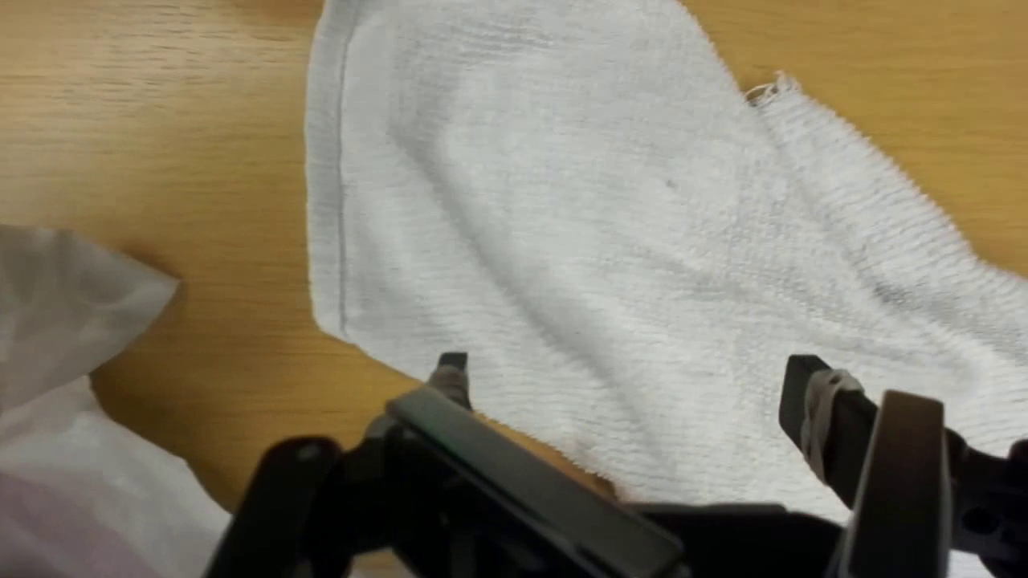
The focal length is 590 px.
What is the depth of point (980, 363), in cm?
27.1
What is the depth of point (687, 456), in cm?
27.5
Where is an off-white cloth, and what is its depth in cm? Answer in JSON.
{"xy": [605, 225], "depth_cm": 27.5}
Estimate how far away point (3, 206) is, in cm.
26.3
